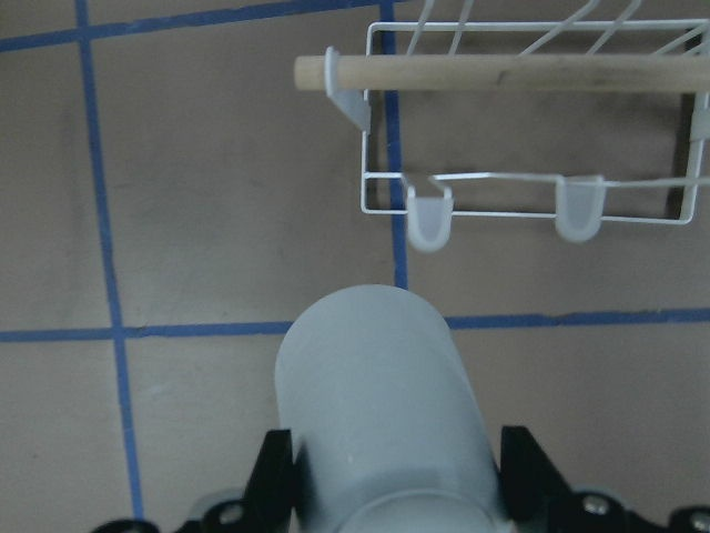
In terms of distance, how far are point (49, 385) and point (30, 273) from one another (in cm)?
9.9

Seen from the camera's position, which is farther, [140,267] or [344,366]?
[140,267]

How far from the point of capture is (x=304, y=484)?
14.2 centimetres

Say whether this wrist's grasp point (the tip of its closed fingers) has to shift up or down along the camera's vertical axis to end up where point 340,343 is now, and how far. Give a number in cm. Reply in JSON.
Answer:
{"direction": "up", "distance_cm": 3.3}

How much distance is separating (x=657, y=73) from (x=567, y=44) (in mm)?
188

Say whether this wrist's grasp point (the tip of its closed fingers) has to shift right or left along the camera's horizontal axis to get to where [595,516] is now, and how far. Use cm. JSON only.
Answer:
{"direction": "right", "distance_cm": 3.6}

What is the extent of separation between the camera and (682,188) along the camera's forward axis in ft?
1.189

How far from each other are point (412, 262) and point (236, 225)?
0.464 feet

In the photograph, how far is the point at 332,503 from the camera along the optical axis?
0.131 metres

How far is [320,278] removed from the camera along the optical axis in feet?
1.334

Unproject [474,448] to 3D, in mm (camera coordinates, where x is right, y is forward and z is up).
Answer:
(33, 144, -51)

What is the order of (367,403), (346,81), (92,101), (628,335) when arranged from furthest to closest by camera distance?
1. (92,101)
2. (628,335)
3. (346,81)
4. (367,403)

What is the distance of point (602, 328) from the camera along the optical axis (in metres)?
0.384

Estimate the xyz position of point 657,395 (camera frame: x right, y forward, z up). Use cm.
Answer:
(22.5, 38.5, -9.7)

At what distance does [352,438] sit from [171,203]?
0.325 metres

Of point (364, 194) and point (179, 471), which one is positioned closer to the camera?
point (364, 194)

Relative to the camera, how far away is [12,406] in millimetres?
458

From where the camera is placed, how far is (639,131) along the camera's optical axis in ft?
1.187

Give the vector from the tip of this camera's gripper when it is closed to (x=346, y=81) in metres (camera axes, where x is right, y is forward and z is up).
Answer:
(-0.016, 0.053, 0.134)

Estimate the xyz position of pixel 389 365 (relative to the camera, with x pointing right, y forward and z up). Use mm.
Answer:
(10, 156, -30)

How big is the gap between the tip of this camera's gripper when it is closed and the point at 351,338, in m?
0.038

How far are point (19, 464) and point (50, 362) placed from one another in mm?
106

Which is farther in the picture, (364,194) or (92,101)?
(92,101)

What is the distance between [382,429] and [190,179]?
1.062 feet

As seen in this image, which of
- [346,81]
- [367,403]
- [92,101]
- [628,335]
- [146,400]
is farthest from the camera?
[146,400]

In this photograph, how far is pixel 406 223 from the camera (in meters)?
0.392

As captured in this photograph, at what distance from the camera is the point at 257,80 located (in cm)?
39.2
